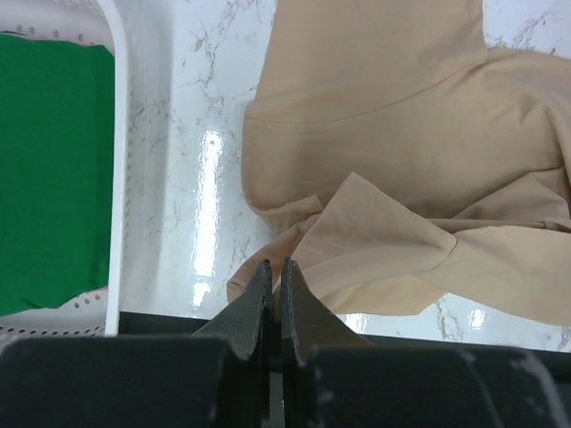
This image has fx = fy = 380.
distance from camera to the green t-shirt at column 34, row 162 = 29.6 centimetres.
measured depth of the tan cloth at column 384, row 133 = 38.0 centimetres.
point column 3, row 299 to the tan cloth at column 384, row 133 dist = 37.4 centimetres.
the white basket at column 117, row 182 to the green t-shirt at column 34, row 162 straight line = 7.1 centimetres.
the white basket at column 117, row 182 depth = 28.9 centimetres.
